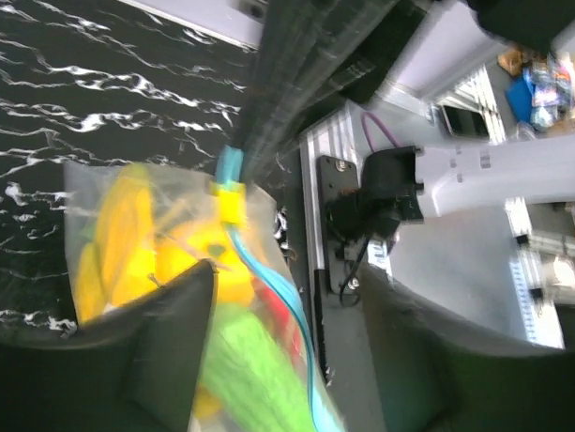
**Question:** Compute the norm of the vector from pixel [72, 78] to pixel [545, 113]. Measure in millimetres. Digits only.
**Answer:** 2998

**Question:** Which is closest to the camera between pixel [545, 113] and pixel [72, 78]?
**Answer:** pixel [72, 78]

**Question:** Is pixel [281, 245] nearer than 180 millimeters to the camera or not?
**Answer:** no

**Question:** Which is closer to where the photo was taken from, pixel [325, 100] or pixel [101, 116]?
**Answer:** pixel [325, 100]

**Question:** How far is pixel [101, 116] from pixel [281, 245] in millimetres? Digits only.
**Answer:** 248

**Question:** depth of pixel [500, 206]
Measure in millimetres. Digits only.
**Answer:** 765

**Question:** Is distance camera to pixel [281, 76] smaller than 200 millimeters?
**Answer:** yes

